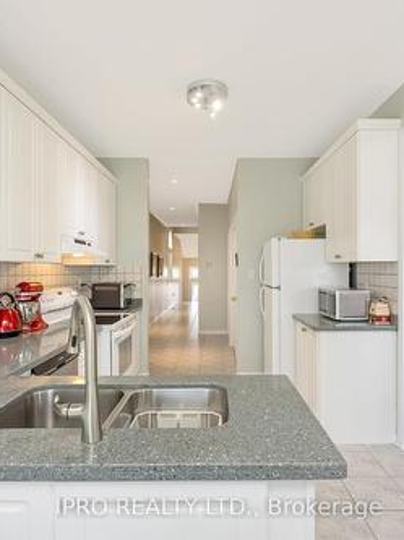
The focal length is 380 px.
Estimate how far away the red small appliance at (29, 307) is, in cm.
254.9
